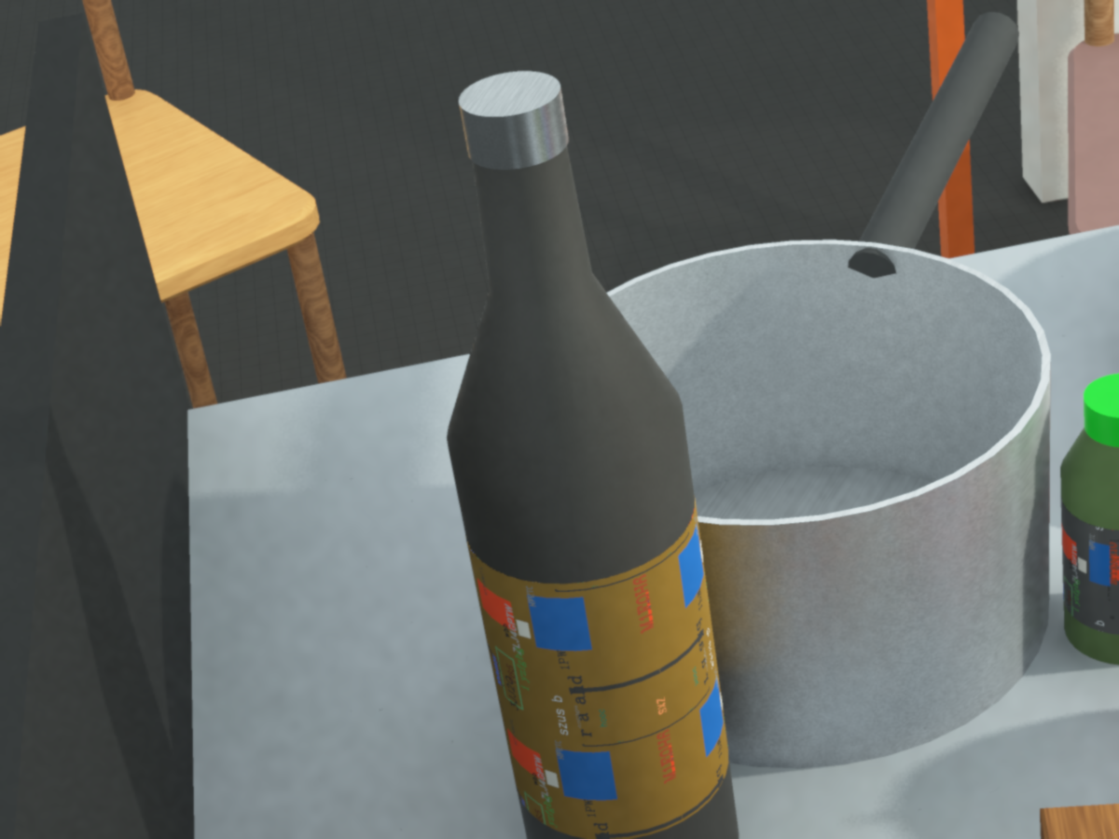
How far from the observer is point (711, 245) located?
2886 mm

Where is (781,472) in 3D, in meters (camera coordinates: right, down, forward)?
(0.098, 0.023, 0.998)

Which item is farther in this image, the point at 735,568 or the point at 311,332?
the point at 311,332

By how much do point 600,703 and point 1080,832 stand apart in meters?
0.156

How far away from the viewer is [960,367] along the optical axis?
93.1 cm

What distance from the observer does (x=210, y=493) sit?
105.6cm

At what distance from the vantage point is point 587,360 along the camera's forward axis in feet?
2.246

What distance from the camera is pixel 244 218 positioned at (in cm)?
210.4

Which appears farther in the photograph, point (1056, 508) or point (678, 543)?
point (1056, 508)

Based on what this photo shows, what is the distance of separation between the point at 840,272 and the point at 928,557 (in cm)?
18.2

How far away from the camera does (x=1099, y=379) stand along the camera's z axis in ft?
2.747

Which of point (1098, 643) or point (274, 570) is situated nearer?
point (1098, 643)

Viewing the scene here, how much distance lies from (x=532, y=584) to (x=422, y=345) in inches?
81.75

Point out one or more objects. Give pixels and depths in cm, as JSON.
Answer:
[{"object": "pot", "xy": [857, 424], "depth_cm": 98.1}]

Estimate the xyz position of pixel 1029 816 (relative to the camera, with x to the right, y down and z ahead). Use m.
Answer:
(0.168, 0.141, 0.806)

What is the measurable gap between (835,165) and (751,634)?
227.2cm

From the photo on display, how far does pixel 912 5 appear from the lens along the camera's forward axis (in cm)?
342.3

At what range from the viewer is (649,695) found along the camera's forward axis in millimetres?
738
